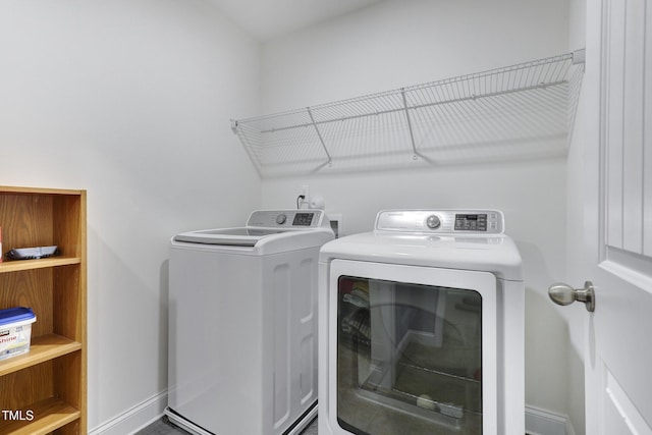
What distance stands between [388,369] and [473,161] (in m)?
1.32

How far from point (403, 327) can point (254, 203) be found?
1.75 meters

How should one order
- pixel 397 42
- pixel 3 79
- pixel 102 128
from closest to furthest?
pixel 3 79 < pixel 102 128 < pixel 397 42

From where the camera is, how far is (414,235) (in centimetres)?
154

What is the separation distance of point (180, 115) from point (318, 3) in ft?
4.25

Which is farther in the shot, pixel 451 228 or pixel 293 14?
pixel 293 14

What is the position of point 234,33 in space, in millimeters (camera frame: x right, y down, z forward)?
(-744, -1504, 2311)

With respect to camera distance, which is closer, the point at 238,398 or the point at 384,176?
the point at 238,398

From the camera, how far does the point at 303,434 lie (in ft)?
5.17

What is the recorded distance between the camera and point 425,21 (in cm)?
190

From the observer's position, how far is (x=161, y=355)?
175 centimetres

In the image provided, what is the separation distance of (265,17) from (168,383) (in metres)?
2.68

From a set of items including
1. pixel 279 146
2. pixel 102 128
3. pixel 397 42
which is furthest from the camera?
pixel 279 146

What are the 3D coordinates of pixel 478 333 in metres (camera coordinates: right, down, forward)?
(0.52, 0.40, 0.96)

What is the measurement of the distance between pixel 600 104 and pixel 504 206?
115 centimetres

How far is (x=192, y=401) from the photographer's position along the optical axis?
155 cm

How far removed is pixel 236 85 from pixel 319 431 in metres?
2.40

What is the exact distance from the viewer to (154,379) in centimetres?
171

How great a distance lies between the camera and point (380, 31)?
2.05 m

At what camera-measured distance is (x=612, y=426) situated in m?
0.54

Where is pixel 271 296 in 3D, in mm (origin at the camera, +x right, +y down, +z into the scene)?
(-262, 382, 1360)

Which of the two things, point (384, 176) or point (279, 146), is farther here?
point (279, 146)

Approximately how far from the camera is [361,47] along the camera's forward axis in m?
2.12
